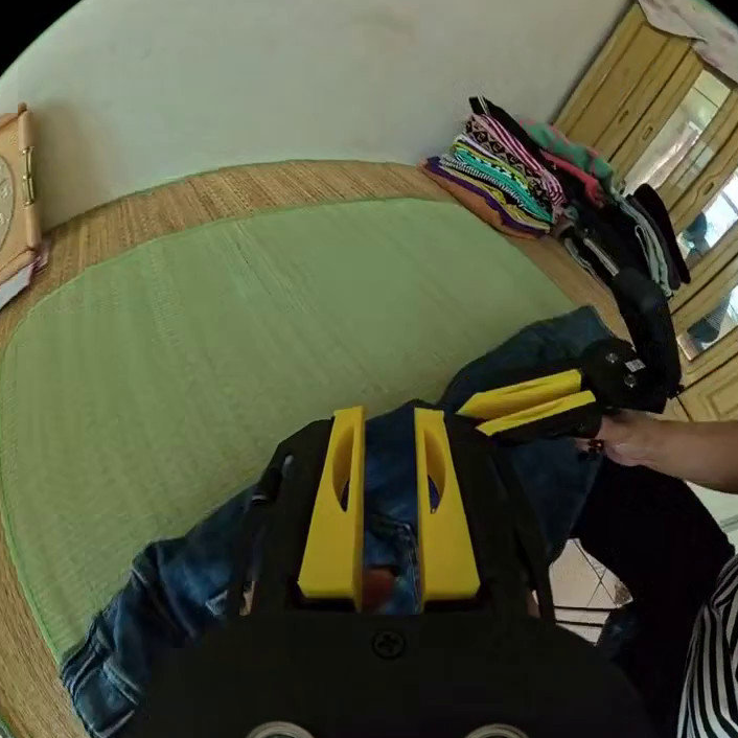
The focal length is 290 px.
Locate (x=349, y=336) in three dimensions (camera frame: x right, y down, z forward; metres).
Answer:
(-0.034, -0.058, 0.515)

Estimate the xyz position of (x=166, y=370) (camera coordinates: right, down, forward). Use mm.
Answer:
(-305, -9, 390)

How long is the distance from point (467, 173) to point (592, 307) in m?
0.72

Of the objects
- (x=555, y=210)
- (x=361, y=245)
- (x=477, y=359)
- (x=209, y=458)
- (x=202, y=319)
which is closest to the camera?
(x=209, y=458)

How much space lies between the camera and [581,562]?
105.1 cm

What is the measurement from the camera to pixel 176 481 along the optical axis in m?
0.31

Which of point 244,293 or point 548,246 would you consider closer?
point 244,293

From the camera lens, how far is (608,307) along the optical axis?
1024 mm

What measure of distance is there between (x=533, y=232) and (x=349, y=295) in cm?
102.3

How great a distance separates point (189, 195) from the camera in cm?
67.1

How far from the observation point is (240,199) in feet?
2.30

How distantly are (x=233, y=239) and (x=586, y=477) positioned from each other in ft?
2.83

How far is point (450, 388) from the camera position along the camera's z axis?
484mm

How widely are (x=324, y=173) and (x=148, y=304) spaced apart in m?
0.76

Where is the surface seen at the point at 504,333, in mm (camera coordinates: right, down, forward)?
(313, -90, 645)

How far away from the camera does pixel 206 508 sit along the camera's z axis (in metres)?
0.30

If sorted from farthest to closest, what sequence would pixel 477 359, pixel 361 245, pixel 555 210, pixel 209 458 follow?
pixel 555 210 > pixel 361 245 > pixel 477 359 > pixel 209 458

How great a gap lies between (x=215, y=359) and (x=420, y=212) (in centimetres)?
79.7

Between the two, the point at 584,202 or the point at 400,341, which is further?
the point at 584,202

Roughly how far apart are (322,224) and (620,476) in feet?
3.00

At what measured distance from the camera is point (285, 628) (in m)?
0.04

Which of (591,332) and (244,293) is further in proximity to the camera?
(591,332)

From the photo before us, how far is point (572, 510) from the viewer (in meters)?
0.38
